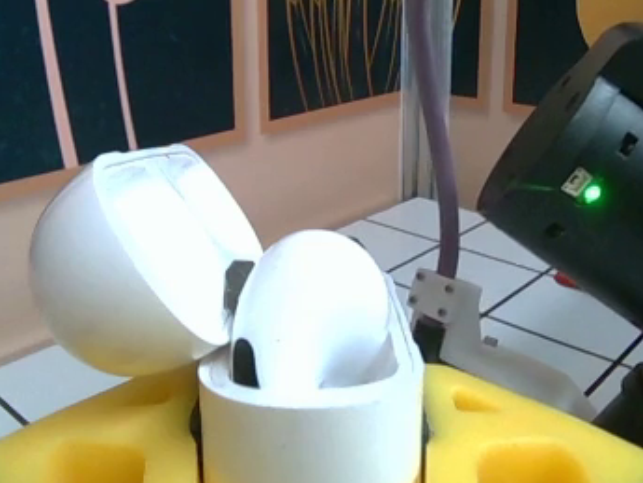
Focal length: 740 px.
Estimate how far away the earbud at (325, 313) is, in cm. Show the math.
True size ≈ 1.5 cm
Opposite edges: (238, 304), (386, 320)
Apparent size = sqrt((386 - 238)^2 + (320 - 304)^2) = 149 px
Depth = focal length * true size / apparent size = 740 * 1.5 / 149 = 7.4 cm
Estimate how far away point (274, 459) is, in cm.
6.1
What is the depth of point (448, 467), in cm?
6.9
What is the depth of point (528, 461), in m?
0.070
